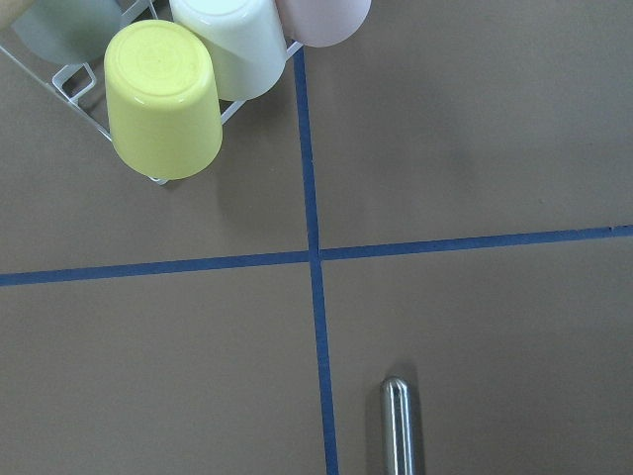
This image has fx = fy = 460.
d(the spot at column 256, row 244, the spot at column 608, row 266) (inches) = 12.2
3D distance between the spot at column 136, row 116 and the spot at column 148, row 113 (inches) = 0.3
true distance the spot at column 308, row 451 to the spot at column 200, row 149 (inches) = 10.1
